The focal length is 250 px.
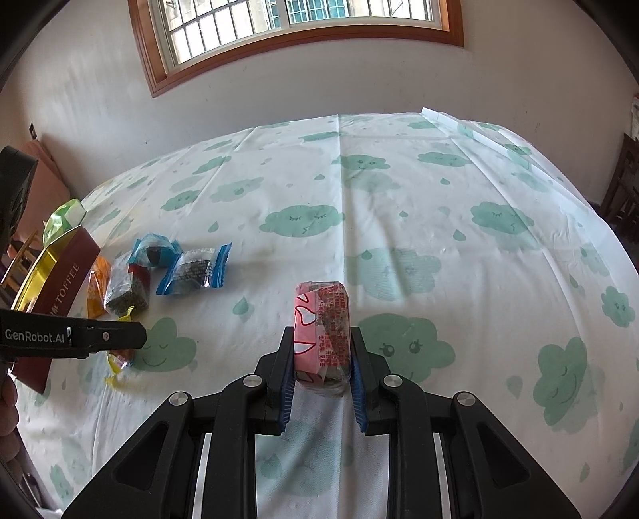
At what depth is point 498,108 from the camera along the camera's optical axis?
744mm

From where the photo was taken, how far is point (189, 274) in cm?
16.2

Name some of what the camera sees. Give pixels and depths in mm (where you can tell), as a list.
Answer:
- pink candy (321, 331): 100 mm
- window (303, 24)
- worktop (399, 191): 216 mm

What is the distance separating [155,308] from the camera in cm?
16.5

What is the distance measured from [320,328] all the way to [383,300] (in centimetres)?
5.7

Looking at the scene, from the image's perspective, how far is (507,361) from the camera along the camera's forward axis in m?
0.103

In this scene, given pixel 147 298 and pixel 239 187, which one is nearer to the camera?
pixel 147 298

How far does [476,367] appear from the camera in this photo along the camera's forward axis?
10.6cm

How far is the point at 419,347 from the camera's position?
4.77 inches

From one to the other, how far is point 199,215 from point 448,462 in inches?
11.18

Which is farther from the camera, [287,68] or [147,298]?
[287,68]

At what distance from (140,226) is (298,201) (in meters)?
0.221

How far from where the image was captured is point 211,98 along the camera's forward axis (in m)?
0.893

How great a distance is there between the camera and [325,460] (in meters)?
0.090

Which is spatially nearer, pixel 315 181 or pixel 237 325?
pixel 237 325

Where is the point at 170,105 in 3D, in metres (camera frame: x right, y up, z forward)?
(-0.797, 0.876, 0.905)

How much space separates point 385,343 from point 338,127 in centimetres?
37.0

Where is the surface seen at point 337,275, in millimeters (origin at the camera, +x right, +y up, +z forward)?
(11, -3, 161)
